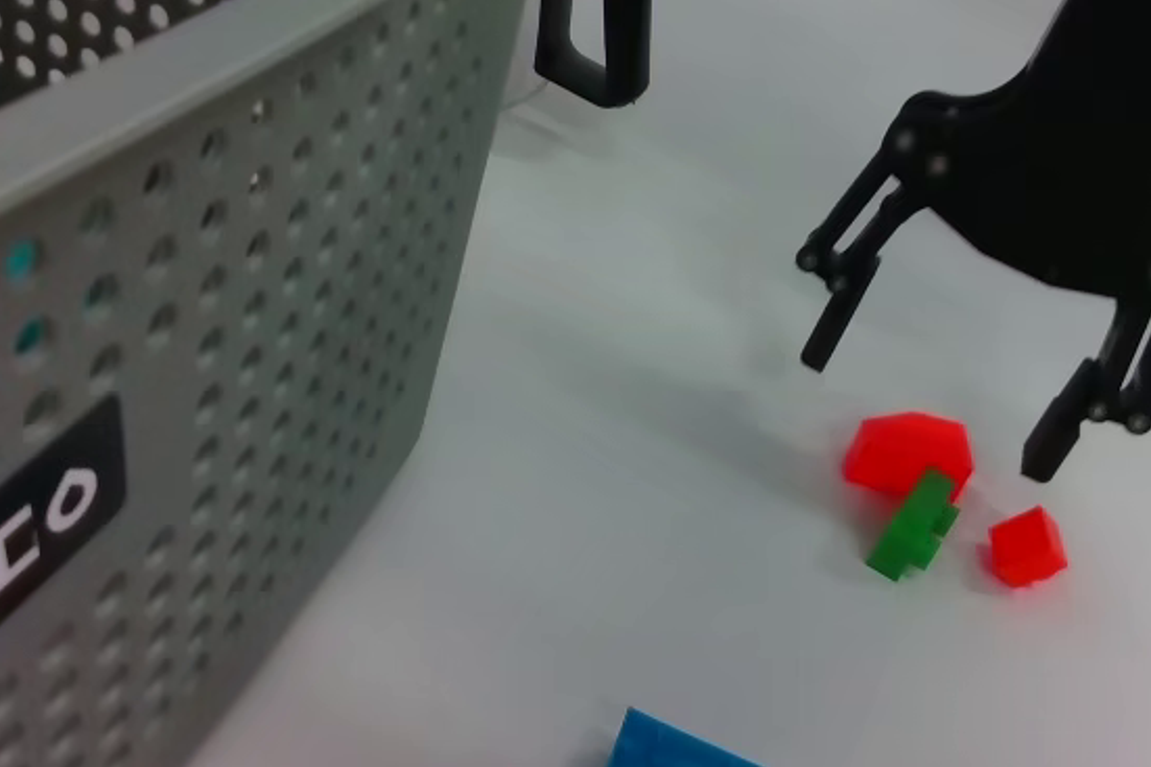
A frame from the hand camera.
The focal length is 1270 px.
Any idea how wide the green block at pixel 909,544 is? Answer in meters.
Looks like 0.013 m.
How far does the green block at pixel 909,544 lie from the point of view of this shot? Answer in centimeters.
Around 31.9 cm.
